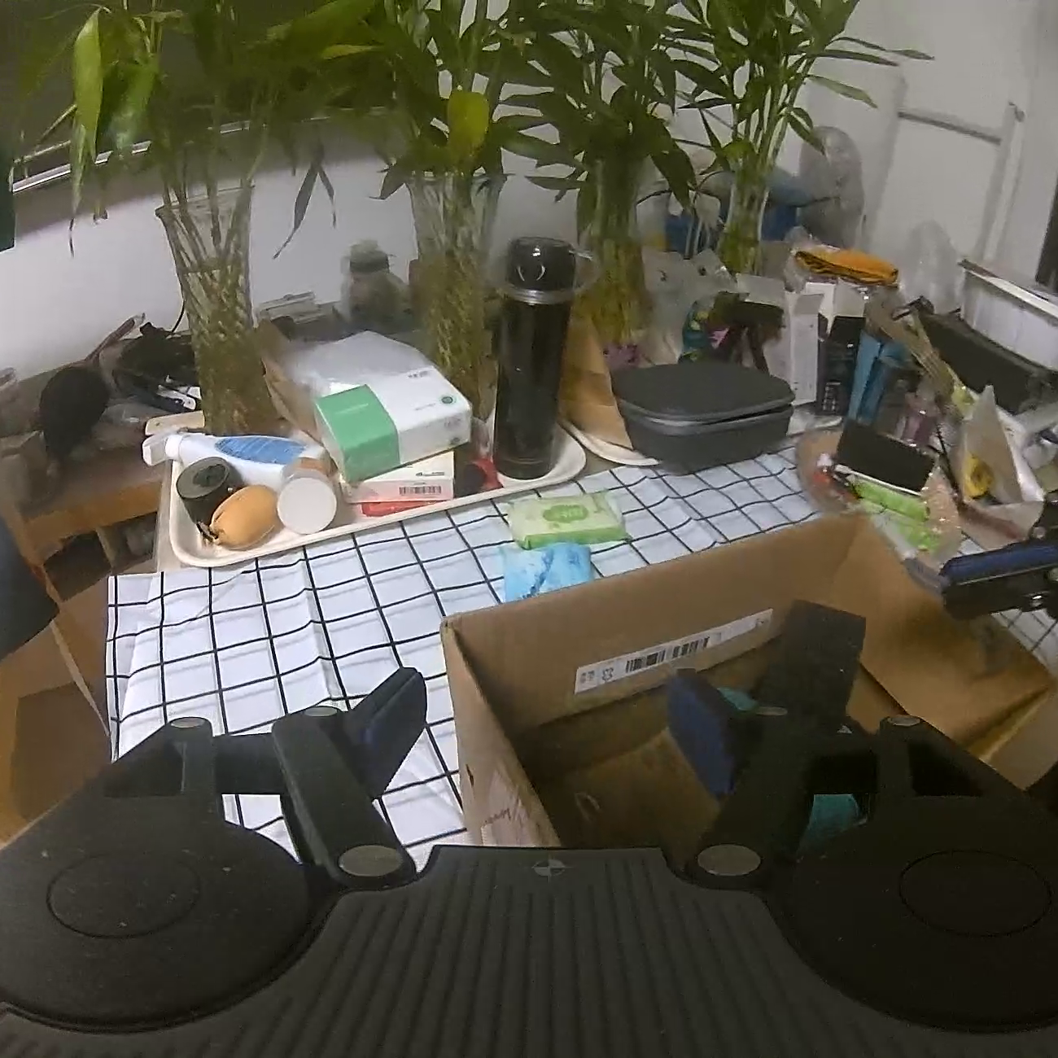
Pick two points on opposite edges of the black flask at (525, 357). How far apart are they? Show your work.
Real size ~ 6.4 cm
Edges: (496, 354), (562, 362)
Apparent size = sqrt((562 - 496)**2 + (362 - 354)**2) = 66 px
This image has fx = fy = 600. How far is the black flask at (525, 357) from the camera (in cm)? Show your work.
Distance from the camera = focal length * real size / apparent size = 600 * 6.4 / 66 = 58.2 cm
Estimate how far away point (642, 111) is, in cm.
58.0
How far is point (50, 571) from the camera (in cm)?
74.3
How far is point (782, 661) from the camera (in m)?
0.28
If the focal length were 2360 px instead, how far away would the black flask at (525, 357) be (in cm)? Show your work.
Distance from the camera = focal length * real size / apparent size = 2360 * 6.4 / 66 = 228.8 cm
